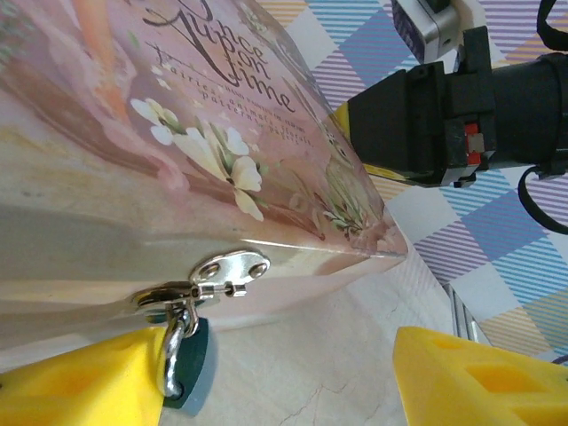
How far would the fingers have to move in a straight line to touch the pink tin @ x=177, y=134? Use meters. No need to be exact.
0.06
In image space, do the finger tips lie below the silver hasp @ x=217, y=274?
yes
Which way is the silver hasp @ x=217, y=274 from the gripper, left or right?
left
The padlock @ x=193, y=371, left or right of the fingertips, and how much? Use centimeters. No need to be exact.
left: 2
